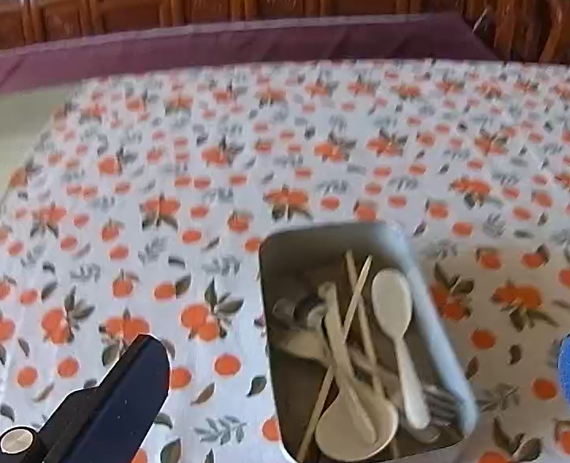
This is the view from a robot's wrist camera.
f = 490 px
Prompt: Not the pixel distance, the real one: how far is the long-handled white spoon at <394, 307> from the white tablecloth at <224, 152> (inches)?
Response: 12.2 inches.

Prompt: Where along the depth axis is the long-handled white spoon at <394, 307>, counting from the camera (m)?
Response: 0.387 meters.

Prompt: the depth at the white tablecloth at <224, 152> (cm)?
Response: 59.7 centimeters.

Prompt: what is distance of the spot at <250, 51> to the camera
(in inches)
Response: 44.3 inches.

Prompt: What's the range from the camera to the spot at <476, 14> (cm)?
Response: 123.4 centimeters.

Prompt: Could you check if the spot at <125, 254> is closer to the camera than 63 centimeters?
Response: Yes.

